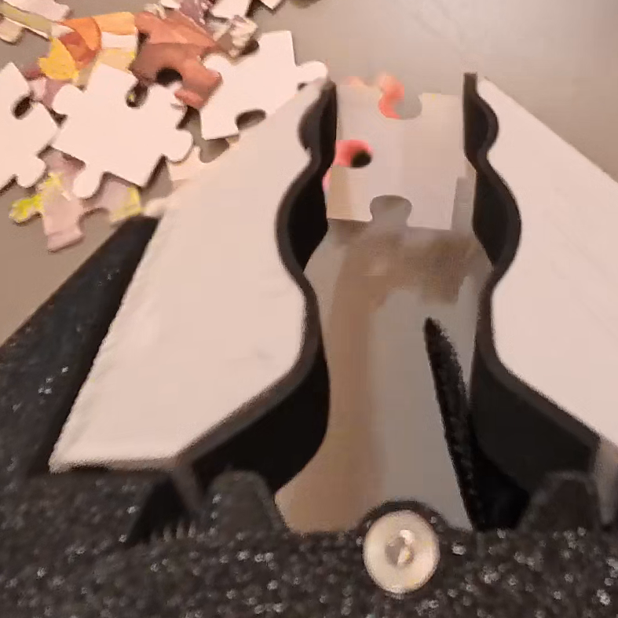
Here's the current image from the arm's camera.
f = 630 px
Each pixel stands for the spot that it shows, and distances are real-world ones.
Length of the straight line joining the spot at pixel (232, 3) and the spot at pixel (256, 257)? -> Roughly 6 inches
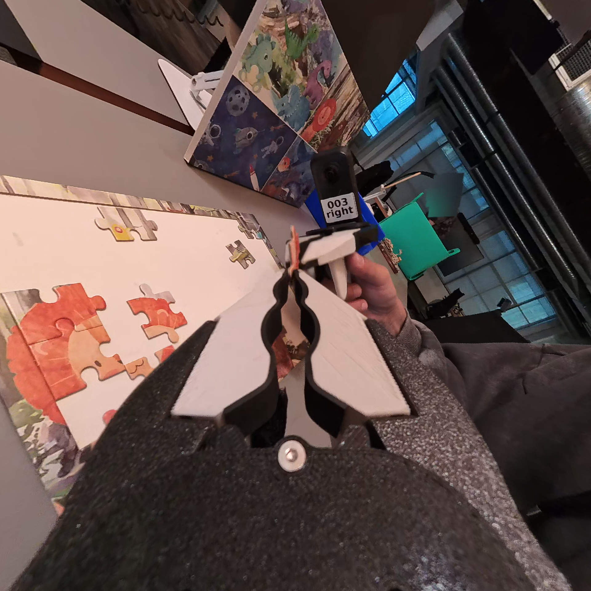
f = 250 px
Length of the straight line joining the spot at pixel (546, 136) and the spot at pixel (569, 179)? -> Roughly 30 inches
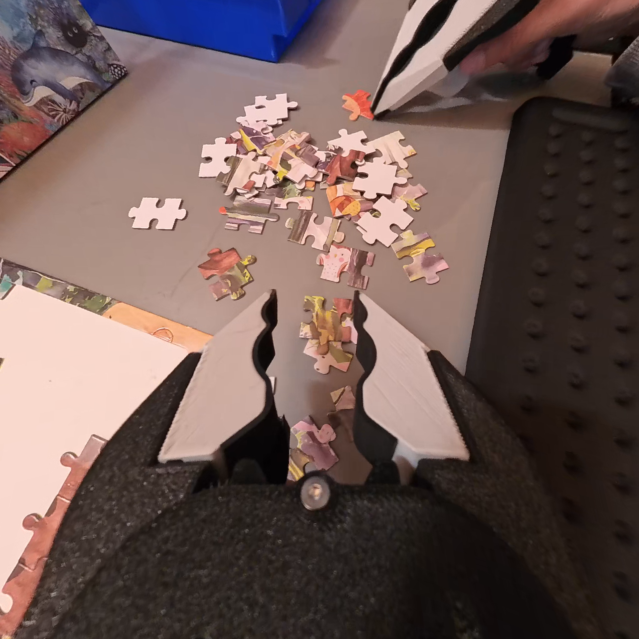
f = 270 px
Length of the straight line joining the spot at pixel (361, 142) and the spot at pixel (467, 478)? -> Roughly 11 inches
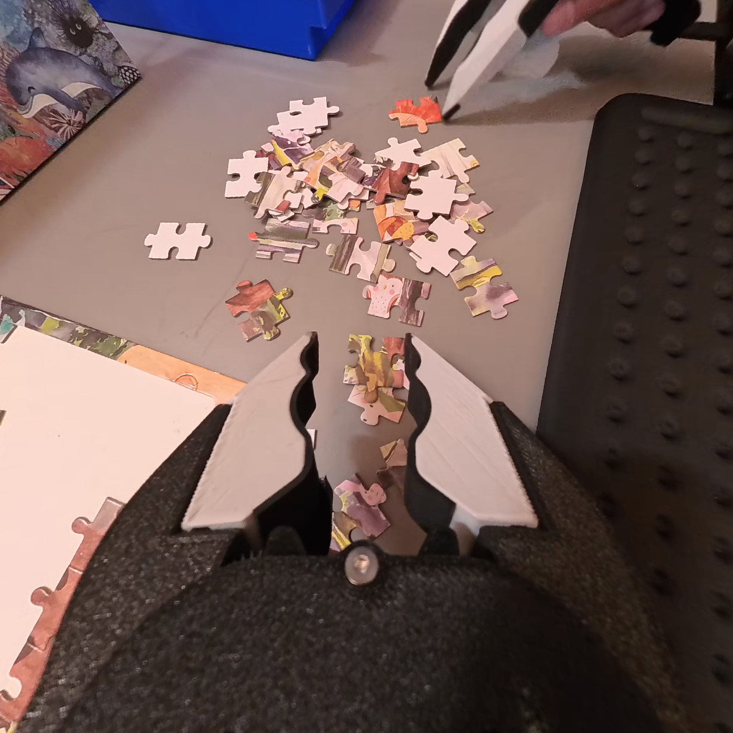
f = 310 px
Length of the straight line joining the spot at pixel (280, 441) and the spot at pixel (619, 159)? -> Roughly 11 inches
